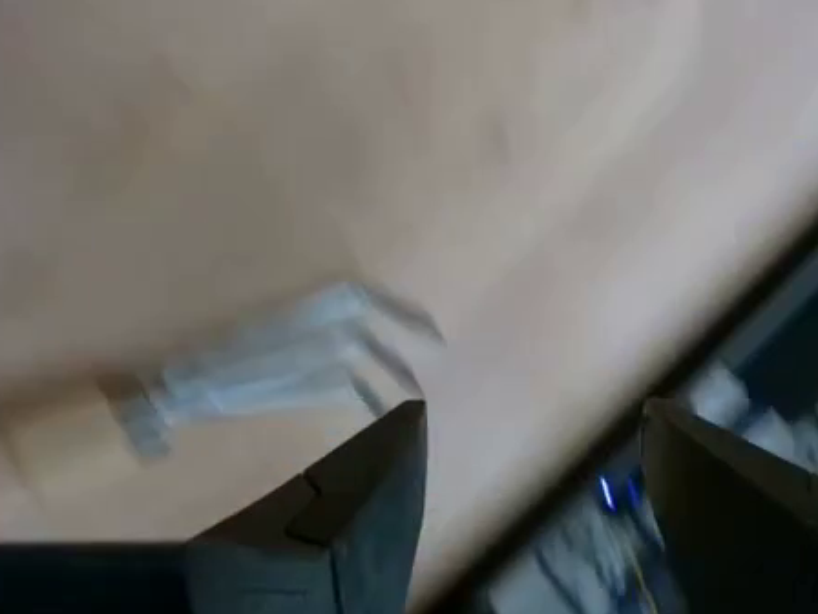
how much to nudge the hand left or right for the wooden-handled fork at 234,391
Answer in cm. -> Probably 6.9 centimetres to the left.
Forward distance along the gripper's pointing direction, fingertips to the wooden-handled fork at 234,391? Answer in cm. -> It's 3.2 centimetres.
